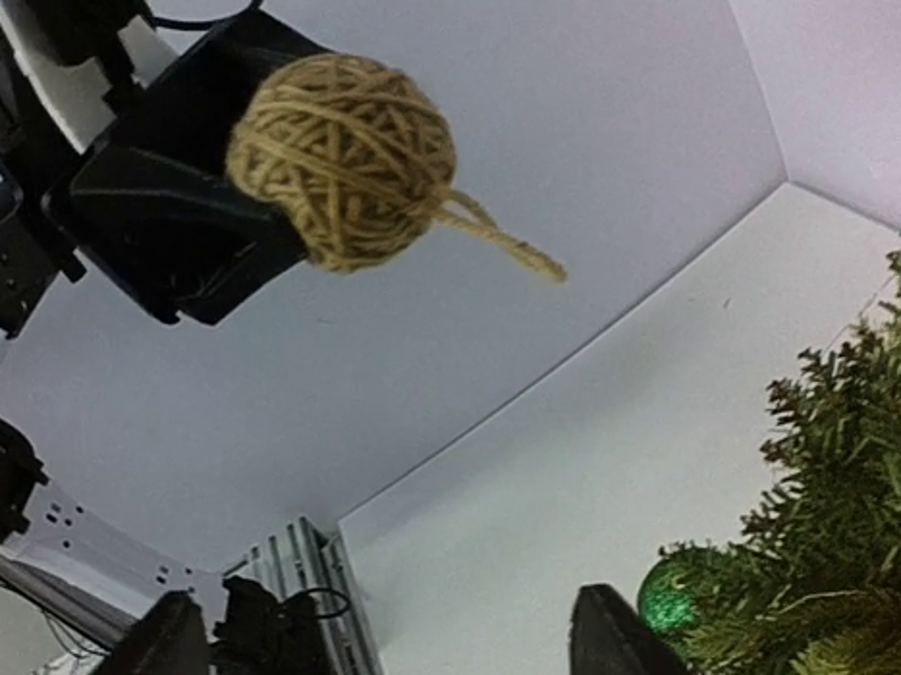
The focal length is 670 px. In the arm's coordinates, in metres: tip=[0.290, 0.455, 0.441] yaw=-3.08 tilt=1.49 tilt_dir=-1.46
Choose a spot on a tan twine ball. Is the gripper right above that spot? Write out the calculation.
Tan twine ball: pixel (340, 141)
Spot straight below the gripper: below the image
Offset right in the image ≈ 0.016 m
Offset up in the image ≈ 0.084 m
Image right, in the arm's axes = (cos(yaw), sin(yaw)) = (cos(-3.08), sin(-3.08)) = (-0.998, -0.062)
Image up, in the arm's axes = (-sin(yaw), cos(yaw)) = (0.062, -0.998)
Move = offset right × image right + offset up × image up = 0.016 × (-0.998, -0.062) + 0.084 × (0.062, -0.998) = (-0.011, -0.085) m
New position = tip + move = (0.290, 0.455) + (-0.011, -0.085) = (0.279, 0.370) m
Length of the move = √((-0.011)² + (-0.085)²) = 0.086 m
Lined up (within 0.02 m)? 0.086 ≥ 0.02, so no
